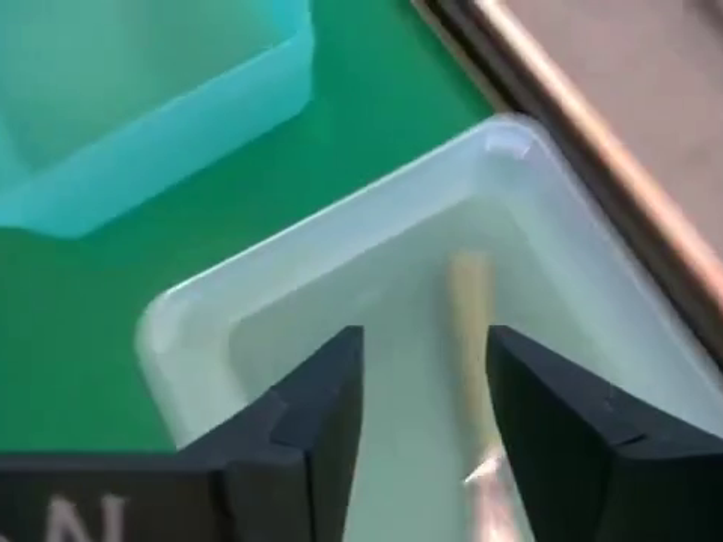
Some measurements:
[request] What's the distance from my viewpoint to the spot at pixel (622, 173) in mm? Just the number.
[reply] 268
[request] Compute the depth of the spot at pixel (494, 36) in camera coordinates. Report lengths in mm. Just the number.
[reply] 288
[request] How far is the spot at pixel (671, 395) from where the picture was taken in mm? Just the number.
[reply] 220
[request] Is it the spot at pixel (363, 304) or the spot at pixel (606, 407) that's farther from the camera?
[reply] spot at pixel (363, 304)
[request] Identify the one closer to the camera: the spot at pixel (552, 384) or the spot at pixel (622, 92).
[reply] spot at pixel (552, 384)
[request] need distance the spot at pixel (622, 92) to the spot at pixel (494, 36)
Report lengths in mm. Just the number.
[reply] 1106
